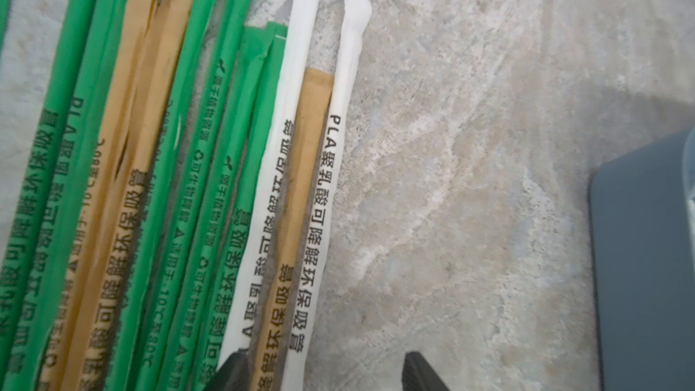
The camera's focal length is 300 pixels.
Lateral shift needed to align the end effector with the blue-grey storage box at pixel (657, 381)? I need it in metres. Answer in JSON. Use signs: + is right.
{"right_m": 0.125}
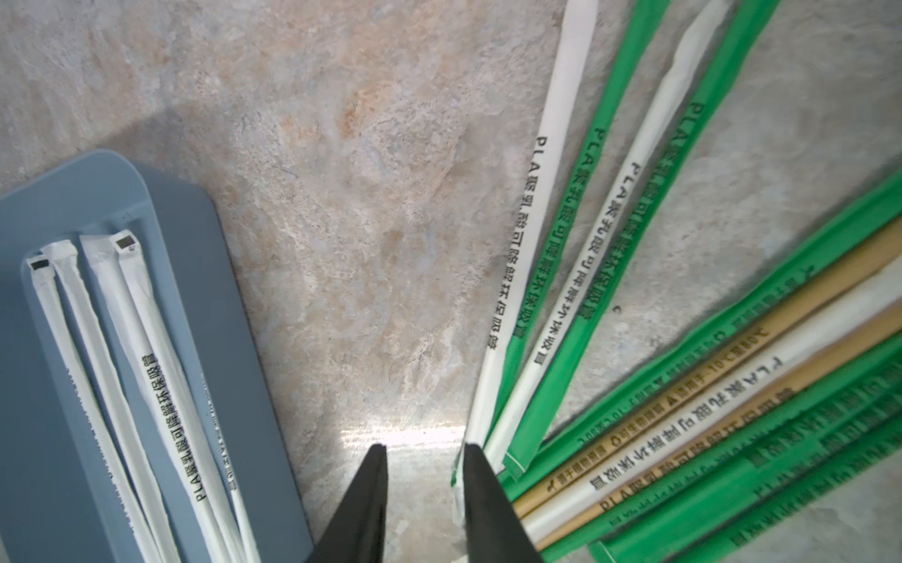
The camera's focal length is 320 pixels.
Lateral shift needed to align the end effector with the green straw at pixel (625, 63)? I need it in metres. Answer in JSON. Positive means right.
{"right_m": 0.075}
